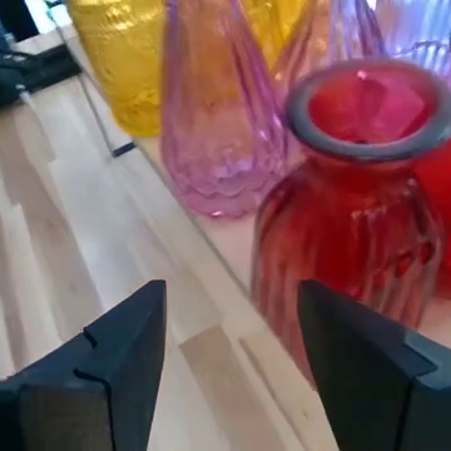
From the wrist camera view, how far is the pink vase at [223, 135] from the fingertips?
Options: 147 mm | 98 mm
98 mm
